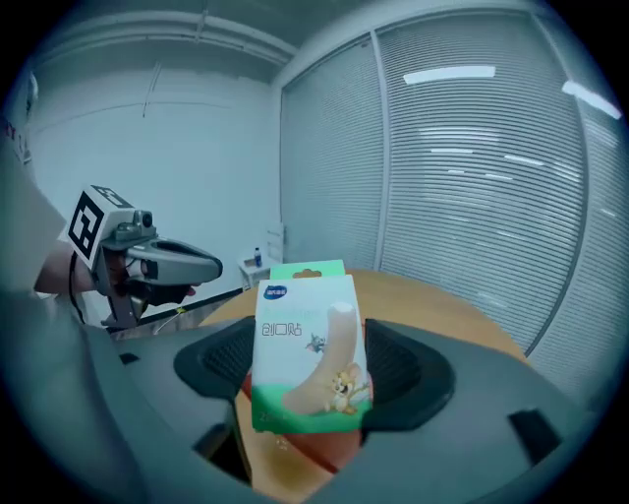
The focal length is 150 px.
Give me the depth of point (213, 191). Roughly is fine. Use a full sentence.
The camera depth at point (213, 191) is 4 feet.
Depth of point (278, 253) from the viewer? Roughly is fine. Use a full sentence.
Relative to the camera, point (278, 253) sits at a depth of 5 feet.
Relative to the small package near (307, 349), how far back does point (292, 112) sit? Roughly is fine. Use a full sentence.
In this image, point (292, 112) is behind the small package near (307, 349) by roughly 4 feet.
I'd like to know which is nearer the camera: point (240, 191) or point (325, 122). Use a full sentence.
In this photo, of point (240, 191) and point (325, 122), the one closer to the camera is point (325, 122).
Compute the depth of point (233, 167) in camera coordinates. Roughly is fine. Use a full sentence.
From the viewpoint of this photo, point (233, 167) is 4 feet away.
